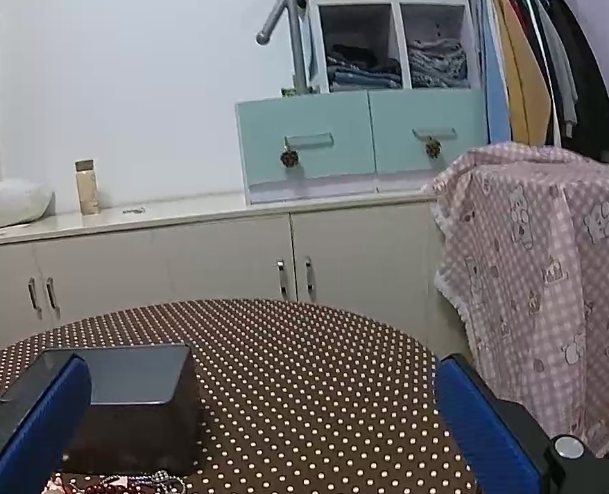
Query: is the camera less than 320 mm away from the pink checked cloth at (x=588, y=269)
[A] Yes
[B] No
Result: B
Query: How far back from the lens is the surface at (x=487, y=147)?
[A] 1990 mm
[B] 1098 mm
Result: B
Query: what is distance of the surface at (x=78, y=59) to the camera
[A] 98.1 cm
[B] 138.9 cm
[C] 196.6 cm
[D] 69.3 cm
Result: B
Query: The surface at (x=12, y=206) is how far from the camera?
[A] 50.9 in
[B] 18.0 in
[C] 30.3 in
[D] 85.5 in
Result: A
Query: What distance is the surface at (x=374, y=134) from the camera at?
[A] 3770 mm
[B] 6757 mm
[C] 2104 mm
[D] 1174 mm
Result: D
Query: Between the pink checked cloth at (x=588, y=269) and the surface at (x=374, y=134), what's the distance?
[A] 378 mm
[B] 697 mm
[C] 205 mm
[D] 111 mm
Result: B
